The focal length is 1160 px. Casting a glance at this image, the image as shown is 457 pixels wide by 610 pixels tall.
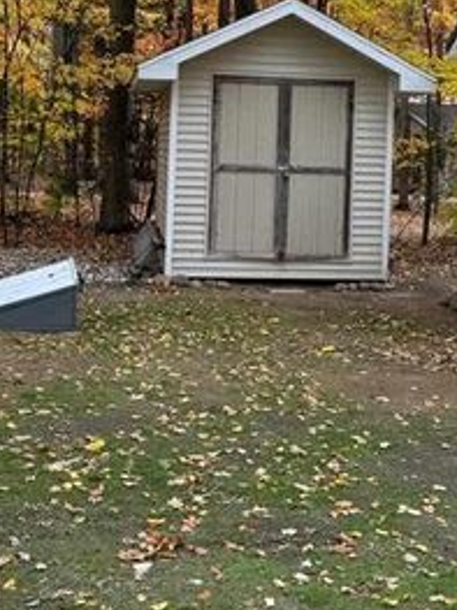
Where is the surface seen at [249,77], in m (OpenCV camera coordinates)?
(0.21, -2.34, 11.83)

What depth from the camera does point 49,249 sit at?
14.2 m

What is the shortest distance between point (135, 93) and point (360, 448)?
10771 millimetres

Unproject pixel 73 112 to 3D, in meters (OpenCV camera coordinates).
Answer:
(-2.15, -2.66, 16.08)

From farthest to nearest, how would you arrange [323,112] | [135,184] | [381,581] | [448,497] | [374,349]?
1. [135,184]
2. [323,112]
3. [374,349]
4. [448,497]
5. [381,581]

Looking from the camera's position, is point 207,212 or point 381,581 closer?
point 381,581

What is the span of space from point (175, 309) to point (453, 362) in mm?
2946

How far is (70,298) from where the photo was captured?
9053mm

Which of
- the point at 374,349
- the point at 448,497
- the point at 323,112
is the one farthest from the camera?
the point at 323,112

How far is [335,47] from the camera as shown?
466 inches

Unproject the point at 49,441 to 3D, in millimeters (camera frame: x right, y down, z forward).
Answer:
(-872, 659, 5977)

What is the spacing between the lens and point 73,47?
17164 mm

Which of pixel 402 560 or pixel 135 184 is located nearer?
pixel 402 560

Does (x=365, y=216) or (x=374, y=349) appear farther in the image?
(x=365, y=216)

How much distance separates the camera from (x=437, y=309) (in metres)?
11.0

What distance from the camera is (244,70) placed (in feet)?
38.7

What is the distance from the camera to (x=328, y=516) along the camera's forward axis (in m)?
4.86

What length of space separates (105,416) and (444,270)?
8249 millimetres

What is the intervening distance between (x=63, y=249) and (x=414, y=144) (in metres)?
6.26

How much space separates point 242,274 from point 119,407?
18.5ft

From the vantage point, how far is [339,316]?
10351mm

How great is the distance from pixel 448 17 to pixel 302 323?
9841 millimetres

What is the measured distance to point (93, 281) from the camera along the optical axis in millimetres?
12093
